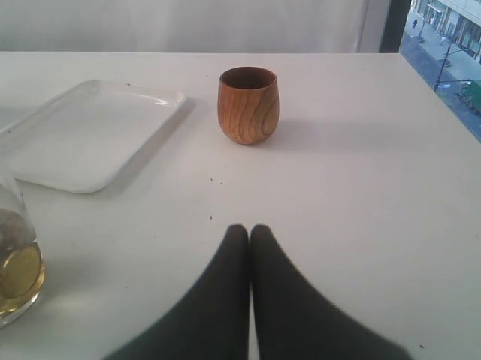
Would the wooden cup at pixel x=247, y=104 make it through a 20cm-wide passage? Answer: yes
Where along the depth axis is the wooden cup at pixel x=247, y=104, counting from the camera in centimeters? Round it. Reply in plain English. Answer: Close to 41cm.
Tell which is farther away: the measuring cup at pixel x=15, y=271 or the tray at pixel x=82, y=135. Reply in plain English. Answer: The tray is the farther one.
